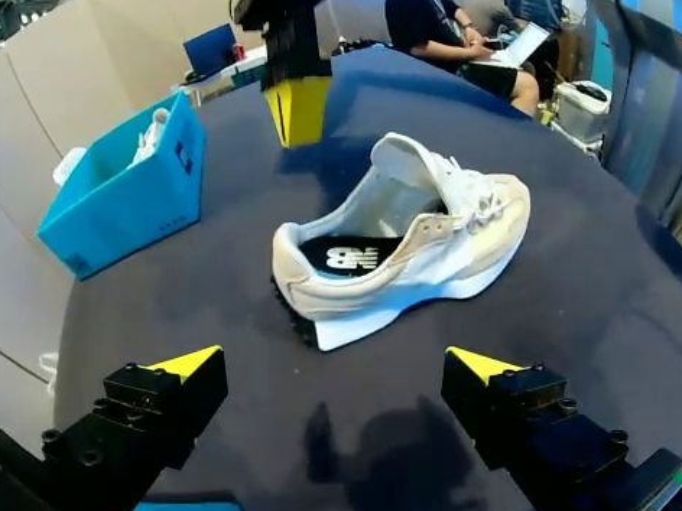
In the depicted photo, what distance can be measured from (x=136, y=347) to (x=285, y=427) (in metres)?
0.236

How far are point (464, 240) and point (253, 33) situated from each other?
90.96 inches

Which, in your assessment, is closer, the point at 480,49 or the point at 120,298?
the point at 120,298

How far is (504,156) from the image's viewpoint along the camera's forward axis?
412mm

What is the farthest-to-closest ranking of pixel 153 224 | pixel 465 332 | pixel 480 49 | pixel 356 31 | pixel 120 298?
pixel 356 31, pixel 480 49, pixel 153 224, pixel 120 298, pixel 465 332

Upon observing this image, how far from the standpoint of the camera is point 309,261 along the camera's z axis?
244 millimetres

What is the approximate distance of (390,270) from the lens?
22.8 centimetres

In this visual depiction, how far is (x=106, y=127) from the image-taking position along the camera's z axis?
185.3cm

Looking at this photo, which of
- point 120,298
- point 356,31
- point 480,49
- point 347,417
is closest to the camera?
point 347,417

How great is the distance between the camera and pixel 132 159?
64.7 centimetres

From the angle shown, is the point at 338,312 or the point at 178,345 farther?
the point at 178,345

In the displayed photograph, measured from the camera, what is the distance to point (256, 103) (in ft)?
2.454

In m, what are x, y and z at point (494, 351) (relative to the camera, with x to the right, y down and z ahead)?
(0.143, 0.091, 0.250)

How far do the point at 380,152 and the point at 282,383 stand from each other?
0.750ft

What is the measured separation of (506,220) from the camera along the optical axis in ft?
0.883

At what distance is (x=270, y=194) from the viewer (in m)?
0.460

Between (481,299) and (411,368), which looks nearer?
(411,368)

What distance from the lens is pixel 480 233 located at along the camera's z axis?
265 millimetres

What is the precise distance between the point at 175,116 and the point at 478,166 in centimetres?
54.1

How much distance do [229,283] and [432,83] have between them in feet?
2.078

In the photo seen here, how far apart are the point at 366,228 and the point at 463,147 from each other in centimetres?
27.2

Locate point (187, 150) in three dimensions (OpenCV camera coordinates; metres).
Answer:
(-0.288, -0.192, 0.495)

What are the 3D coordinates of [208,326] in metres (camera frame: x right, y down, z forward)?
(-0.155, 0.086, 0.330)
